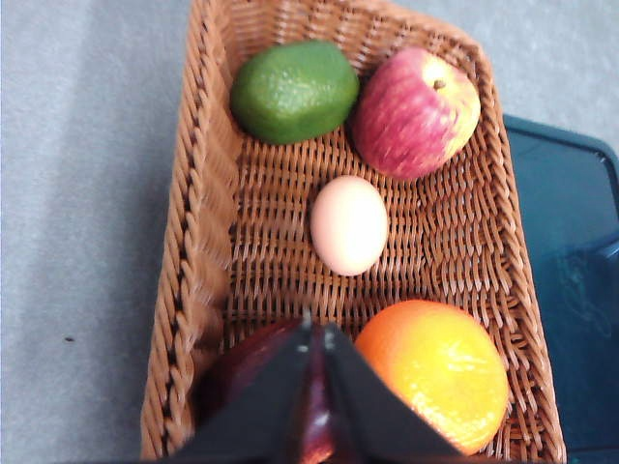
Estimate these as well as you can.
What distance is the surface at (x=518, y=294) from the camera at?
about 9.7 inches
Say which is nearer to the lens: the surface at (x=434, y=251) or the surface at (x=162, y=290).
the surface at (x=162, y=290)
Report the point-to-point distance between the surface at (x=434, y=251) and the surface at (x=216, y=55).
about 6.9 inches
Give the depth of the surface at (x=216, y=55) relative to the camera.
about 9.0 inches
